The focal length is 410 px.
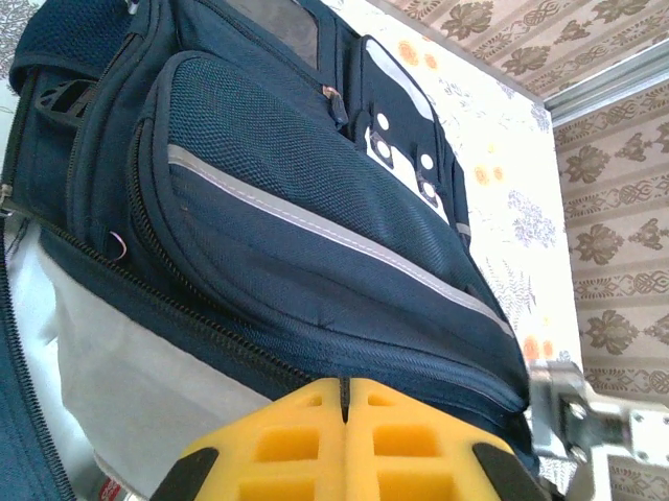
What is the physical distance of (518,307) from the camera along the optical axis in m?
0.533

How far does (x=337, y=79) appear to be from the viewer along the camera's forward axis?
302 millimetres

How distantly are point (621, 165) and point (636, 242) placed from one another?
0.424ft

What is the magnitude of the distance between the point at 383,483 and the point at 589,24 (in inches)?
27.53

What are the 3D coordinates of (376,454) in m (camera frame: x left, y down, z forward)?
(-0.006, 0.032, 0.063)

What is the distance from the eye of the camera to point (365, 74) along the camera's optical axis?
333mm

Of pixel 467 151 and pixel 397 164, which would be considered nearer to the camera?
pixel 397 164

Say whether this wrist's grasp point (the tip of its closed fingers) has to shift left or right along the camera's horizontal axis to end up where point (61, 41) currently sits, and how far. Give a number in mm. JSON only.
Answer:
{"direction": "left", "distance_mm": 140}

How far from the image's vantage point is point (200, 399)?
12.2 cm

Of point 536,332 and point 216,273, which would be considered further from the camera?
point 536,332

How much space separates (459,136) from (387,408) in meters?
0.506

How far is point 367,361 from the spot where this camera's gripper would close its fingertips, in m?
0.045

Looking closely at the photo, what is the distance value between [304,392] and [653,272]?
0.687m

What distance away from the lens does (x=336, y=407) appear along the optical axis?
0.077m

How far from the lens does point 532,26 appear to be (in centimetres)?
56.1

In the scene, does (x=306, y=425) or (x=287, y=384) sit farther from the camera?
(x=287, y=384)

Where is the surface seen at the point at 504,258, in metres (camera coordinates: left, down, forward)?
(-0.218, 0.009, 0.533)

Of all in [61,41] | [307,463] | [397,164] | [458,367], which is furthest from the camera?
[397,164]

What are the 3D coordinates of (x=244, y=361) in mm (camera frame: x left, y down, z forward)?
(26, 31, 112)

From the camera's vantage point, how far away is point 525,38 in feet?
1.913

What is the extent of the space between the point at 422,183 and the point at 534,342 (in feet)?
1.054

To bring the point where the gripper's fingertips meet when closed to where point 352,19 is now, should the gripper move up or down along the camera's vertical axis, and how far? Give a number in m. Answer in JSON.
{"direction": "up", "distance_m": 0.293}

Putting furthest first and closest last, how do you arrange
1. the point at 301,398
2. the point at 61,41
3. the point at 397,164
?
the point at 397,164
the point at 61,41
the point at 301,398

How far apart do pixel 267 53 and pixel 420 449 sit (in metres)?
0.246

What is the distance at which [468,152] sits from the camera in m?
0.531

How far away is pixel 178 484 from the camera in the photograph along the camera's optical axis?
55mm

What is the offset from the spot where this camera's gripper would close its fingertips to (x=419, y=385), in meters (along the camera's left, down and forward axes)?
(-0.028, 0.015, 0.056)
